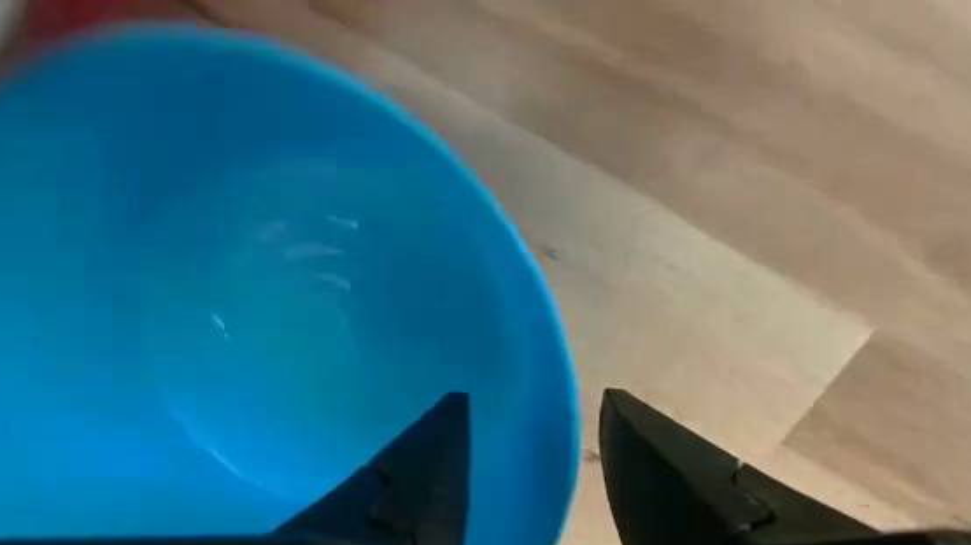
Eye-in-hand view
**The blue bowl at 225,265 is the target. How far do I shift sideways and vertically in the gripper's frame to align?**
You'd move 72 millimeters to the left and 21 millimeters up.

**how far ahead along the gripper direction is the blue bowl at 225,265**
Close to 32 millimeters.

